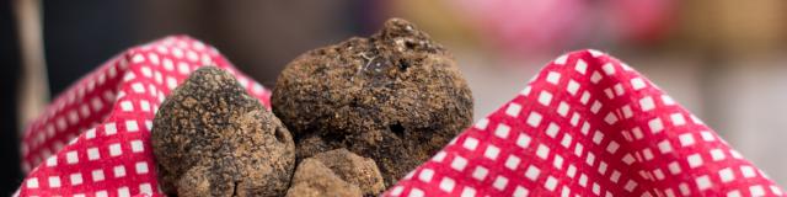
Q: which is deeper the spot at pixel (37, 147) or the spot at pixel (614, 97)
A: The spot at pixel (37, 147), by depth.
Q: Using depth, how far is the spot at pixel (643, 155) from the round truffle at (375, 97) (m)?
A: Just about 0.094 m.
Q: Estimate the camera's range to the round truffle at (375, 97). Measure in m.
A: 0.499 m from the camera.
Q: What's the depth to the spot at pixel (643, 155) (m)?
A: The spot at pixel (643, 155) sits about 0.479 m away.
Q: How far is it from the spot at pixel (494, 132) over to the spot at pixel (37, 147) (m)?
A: Roughly 0.235 m in a straight line.
